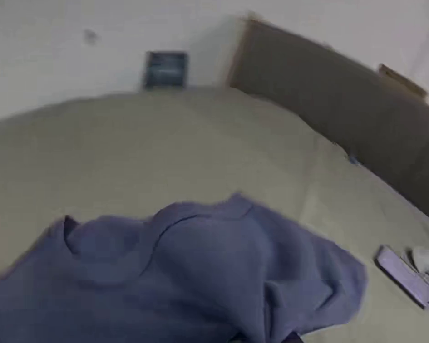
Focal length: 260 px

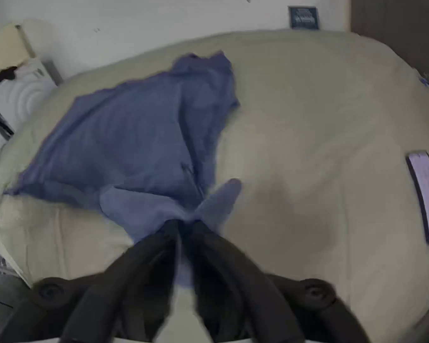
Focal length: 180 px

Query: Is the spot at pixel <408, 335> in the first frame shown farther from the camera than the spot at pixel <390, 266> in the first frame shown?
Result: Nope
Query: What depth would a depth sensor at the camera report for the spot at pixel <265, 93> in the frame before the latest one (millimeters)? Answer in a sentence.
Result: As far as I can tell, the spot at pixel <265, 93> in the frame before the latest one is 912 millimeters from the camera.
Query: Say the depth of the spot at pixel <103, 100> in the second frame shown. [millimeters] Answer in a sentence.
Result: The z-distance from the camera to the spot at pixel <103, 100> in the second frame shown is 447 millimeters.
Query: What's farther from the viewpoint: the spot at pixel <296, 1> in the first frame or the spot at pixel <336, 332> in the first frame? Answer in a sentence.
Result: Of the spot at pixel <296, 1> in the first frame and the spot at pixel <336, 332> in the first frame, the one sitting further away is the spot at pixel <296, 1> in the first frame.
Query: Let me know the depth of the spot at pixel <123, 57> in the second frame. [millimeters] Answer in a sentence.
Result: In camera coordinates, the spot at pixel <123, 57> in the second frame has a depth of 915 millimeters.
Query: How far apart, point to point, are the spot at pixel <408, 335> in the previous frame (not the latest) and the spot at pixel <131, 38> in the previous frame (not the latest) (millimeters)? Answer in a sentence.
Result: The Euclidean distance from the spot at pixel <408, 335> in the previous frame (not the latest) to the spot at pixel <131, 38> in the previous frame (not the latest) measures 1054 millimeters.
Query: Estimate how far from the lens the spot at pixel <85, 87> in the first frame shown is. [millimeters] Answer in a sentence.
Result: From the lens, the spot at pixel <85, 87> in the first frame shown is about 765 millimeters away.
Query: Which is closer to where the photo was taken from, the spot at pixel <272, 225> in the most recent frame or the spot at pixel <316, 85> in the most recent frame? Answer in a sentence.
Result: When the spot at pixel <272, 225> in the most recent frame and the spot at pixel <316, 85> in the most recent frame are compared by distance to the camera, the closer is the spot at pixel <272, 225> in the most recent frame.
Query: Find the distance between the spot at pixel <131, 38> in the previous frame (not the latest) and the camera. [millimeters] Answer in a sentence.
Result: The distance between the lens and the spot at pixel <131, 38> in the previous frame (not the latest) is 774 millimeters.
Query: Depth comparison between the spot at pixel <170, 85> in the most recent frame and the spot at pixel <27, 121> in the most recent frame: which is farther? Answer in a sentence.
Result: Looking at the spot at pixel <170, 85> in the most recent frame and the spot at pixel <27, 121> in the most recent frame, the one further back is the spot at pixel <27, 121> in the most recent frame.
